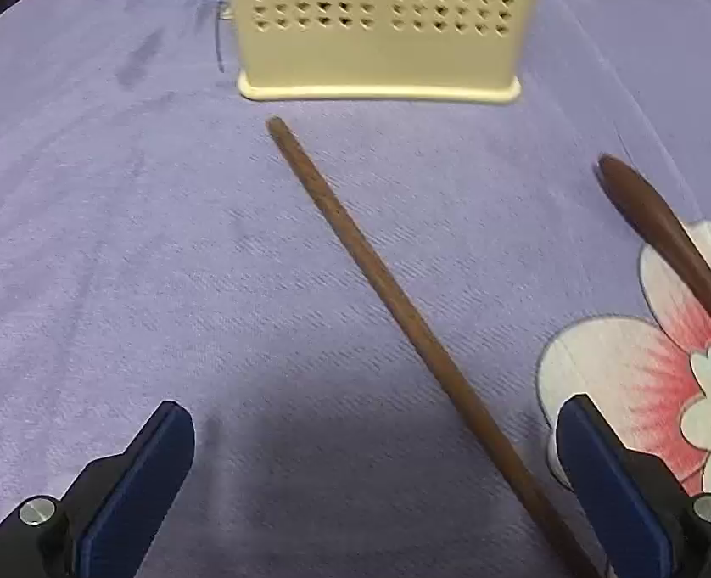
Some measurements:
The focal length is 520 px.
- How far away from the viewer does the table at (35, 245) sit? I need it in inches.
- 6.9 inches
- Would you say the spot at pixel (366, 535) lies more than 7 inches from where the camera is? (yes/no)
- no
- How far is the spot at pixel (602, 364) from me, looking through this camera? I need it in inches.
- 5.8 inches
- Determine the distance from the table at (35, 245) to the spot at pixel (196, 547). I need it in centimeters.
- 13.1 centimeters
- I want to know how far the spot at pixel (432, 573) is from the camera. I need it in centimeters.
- 11.5 centimeters
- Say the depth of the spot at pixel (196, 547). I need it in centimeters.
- 11.9 centimeters
